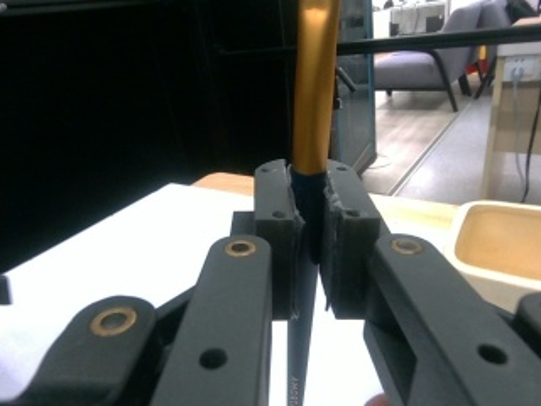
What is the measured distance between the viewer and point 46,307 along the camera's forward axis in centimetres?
39.6

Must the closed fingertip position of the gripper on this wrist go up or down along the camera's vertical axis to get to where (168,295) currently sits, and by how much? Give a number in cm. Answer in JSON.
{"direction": "down", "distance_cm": 8.9}

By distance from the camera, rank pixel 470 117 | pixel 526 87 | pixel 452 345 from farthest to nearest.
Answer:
pixel 470 117 > pixel 526 87 > pixel 452 345

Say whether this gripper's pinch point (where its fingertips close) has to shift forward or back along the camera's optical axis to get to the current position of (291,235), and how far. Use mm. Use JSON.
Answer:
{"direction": "back", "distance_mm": 29}

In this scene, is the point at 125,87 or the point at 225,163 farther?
the point at 225,163

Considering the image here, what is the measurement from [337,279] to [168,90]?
1.455 m

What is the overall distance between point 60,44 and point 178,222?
2.933 ft

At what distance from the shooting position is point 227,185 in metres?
0.656

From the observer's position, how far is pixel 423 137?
8.434 ft

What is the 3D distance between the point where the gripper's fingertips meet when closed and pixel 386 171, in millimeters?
2177

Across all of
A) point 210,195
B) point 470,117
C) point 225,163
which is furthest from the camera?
point 470,117

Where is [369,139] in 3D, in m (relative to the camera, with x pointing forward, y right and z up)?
(2.084, 0.564, 0.361)

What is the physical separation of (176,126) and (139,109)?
174 millimetres

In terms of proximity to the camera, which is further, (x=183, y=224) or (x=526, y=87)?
(x=526, y=87)

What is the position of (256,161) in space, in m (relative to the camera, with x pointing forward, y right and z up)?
(1.608, -0.062, 0.181)

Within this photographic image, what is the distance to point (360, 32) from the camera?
164.1 cm

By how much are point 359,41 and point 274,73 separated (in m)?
0.357

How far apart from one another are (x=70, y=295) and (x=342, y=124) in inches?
57.99

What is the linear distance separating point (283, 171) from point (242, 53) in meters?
1.382

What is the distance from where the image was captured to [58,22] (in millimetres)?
1068

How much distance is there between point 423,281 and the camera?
6.4 cm

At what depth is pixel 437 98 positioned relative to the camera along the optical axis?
3.408 m

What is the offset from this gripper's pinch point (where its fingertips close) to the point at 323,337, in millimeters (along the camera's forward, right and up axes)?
(189, 34, -104)

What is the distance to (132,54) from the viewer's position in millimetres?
1274

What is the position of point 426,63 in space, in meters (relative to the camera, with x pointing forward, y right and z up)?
(2.948, 1.269, 1.131)

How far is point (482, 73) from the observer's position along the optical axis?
349.6 cm

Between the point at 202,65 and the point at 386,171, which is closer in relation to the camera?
the point at 202,65
